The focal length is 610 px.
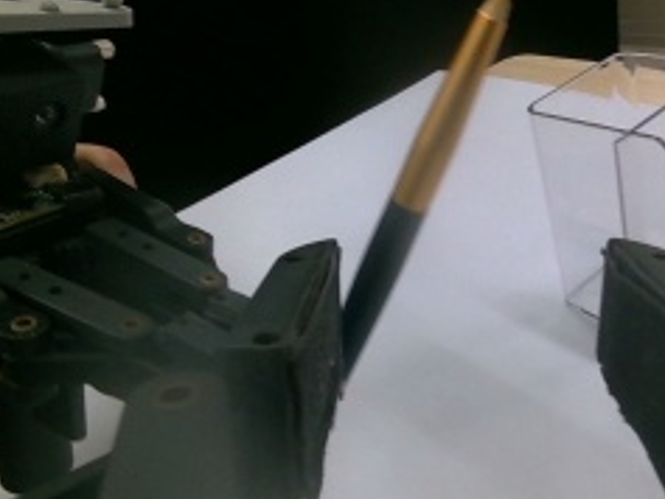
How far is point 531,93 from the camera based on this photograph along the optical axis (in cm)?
48.3

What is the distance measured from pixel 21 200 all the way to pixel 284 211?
0.286 metres

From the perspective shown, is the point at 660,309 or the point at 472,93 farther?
the point at 472,93

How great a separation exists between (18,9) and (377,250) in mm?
121

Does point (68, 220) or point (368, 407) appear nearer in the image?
point (68, 220)

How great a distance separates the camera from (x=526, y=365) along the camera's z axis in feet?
0.835

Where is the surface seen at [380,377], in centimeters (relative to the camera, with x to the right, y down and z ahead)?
(2.3, 5.9, 28.2)

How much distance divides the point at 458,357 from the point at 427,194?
182mm

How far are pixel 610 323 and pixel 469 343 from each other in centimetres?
19.6

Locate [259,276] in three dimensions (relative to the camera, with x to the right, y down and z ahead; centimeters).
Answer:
(-4.4, 1.7, 39.3)

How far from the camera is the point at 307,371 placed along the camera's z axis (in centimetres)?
7.6

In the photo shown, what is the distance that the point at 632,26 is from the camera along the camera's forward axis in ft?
5.150

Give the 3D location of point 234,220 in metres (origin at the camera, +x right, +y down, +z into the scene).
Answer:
(-0.072, -0.022, 0.478)

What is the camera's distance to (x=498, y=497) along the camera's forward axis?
211 mm

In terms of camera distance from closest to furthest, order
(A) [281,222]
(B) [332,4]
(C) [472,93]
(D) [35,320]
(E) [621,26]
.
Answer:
(C) [472,93], (D) [35,320], (A) [281,222], (B) [332,4], (E) [621,26]

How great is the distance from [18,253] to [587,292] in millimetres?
212

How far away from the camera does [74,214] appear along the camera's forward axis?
7.22 inches

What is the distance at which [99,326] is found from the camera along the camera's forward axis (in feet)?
0.477

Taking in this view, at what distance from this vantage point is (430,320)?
0.301 meters

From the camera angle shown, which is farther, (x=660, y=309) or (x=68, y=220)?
(x=68, y=220)

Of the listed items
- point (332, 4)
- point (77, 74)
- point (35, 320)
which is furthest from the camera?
point (332, 4)

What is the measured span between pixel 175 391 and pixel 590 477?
18.2cm

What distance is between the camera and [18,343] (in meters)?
0.141
